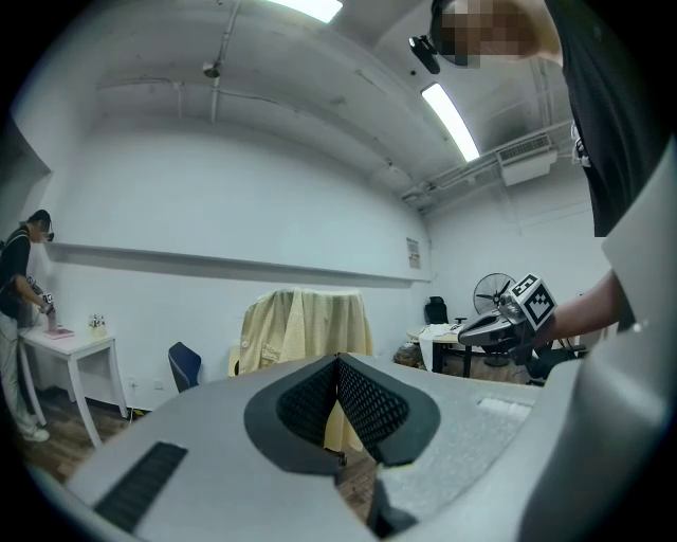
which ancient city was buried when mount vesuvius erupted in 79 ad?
pompeii
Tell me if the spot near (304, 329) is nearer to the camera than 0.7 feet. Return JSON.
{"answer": false}
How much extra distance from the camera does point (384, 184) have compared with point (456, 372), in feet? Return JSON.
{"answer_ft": 2.4}
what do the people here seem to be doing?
using hand-held grippers at tables
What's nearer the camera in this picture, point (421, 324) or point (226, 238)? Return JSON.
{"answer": "point (226, 238)"}
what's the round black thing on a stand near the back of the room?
an electric fan
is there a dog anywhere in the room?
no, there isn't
